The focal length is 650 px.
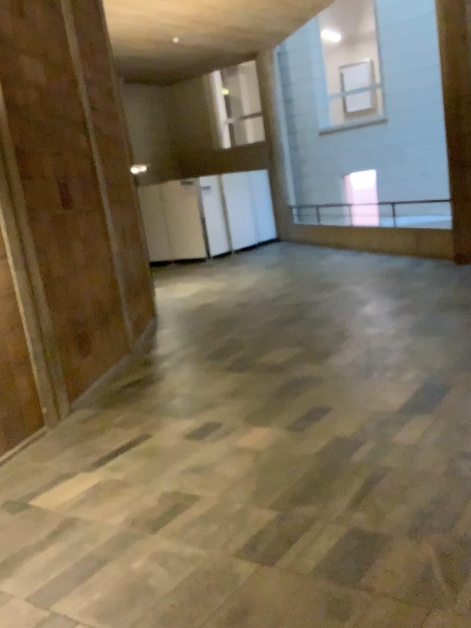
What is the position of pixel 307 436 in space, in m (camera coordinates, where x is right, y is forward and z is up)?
(0.44, 3.95, -0.75)

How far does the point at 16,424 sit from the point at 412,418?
2634 millimetres

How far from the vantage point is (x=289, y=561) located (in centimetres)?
265

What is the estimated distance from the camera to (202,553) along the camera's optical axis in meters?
2.82

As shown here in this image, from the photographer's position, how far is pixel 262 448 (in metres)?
3.87

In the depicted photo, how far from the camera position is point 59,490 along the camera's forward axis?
12.1 feet

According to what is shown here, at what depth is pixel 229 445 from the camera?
3994 millimetres

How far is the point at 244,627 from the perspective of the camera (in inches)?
90.3

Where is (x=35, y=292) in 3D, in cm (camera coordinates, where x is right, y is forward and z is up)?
(-146, 471, 15)

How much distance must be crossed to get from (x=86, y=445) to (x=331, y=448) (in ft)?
5.55

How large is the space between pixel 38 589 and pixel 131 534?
1.62 feet

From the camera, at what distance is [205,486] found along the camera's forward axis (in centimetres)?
346

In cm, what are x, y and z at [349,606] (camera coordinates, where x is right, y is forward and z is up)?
(41, 232, -107)

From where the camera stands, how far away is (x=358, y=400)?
14.6 ft

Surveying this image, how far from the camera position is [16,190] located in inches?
182

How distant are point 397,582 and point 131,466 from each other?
6.33ft
